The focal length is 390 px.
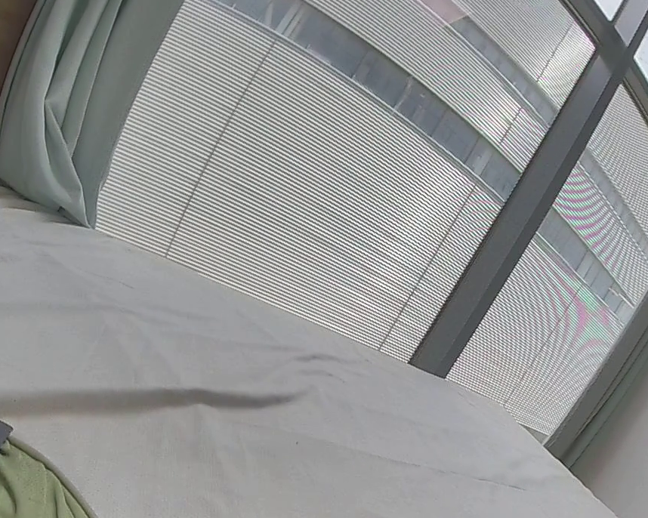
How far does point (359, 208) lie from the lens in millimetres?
1293

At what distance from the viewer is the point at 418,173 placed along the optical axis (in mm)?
1340

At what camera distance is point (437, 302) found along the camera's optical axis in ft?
4.851

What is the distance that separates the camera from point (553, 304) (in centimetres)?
154.1

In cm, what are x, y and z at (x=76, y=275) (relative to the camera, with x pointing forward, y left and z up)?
(63.9, 42.8, -0.6)

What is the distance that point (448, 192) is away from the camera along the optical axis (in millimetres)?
1395

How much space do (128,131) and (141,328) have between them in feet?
2.231

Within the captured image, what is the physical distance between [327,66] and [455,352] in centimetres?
107.1

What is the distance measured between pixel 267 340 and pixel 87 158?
655mm

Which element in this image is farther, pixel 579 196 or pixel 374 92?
pixel 579 196

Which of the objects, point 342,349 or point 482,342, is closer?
point 342,349

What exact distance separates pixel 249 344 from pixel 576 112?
152.4 cm

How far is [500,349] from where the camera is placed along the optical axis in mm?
1505

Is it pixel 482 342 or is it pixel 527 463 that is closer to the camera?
pixel 527 463

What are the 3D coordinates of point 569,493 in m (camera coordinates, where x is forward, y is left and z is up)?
(0.798, -0.672, -0.598)

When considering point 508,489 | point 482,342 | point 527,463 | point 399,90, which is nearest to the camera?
point 508,489

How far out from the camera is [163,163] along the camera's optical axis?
3.519 ft

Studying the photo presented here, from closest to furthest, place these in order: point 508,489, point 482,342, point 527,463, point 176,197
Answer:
point 508,489 < point 527,463 < point 176,197 < point 482,342

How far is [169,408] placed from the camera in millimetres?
408

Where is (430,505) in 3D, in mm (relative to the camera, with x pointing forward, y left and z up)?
(456, -148, -338)

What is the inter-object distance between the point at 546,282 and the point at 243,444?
150.7cm

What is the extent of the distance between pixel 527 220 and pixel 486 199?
0.174 m

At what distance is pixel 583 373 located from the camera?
167.8 centimetres
